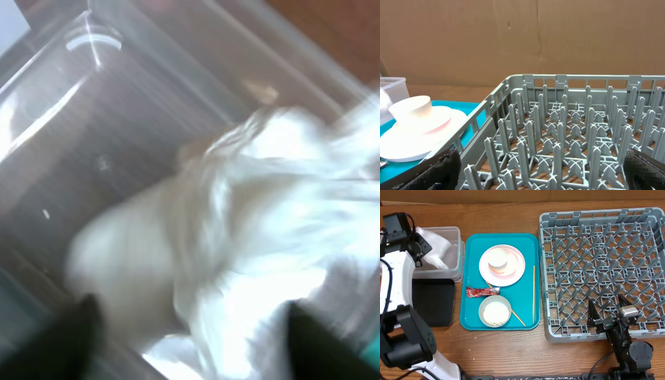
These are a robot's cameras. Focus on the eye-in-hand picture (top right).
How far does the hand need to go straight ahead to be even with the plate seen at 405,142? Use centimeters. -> ~20.8 cm.
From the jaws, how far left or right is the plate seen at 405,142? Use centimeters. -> 28.7 cm left.
